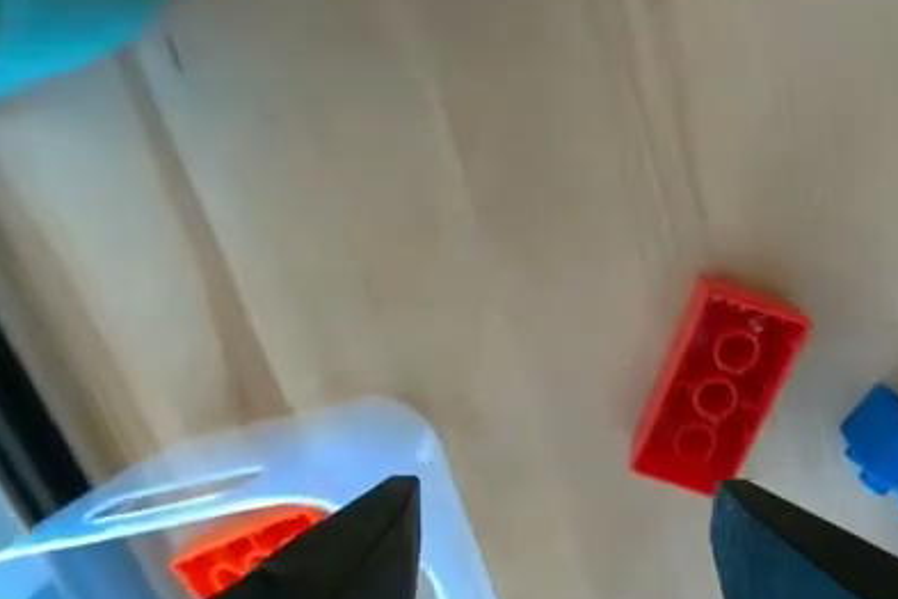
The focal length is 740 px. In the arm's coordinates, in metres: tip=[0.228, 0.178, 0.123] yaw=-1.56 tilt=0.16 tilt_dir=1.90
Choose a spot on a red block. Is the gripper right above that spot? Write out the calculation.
Red block: pixel (718, 385)
Where the gripper would land: (612, 281)
Error right in the image ≈ 0.034 m
Error up in the image ≈ -0.026 m
Image right, in the arm's axes = (cos(yaw), sin(yaw)) = (cos(-1.56), sin(-1.56)) = (0.011, -1.000)
Image up, in the arm's axes = (-sin(yaw), cos(yaw)) = (1.000, 0.011)
Move = error right × image right + error up × image up = 0.034 × (0.011, -1.000) + (-0.026) × (1.000, 0.011) = (-0.026, -0.034) m
Target = tip + move = (0.228, 0.178) + (-0.026, -0.034) = (0.202, 0.144) m
Distance to move = √((-0.026)² + (-0.034)²) = 0.043 m
Lined up (within 0.02 m)? 0.043 ≥ 0.02, so no
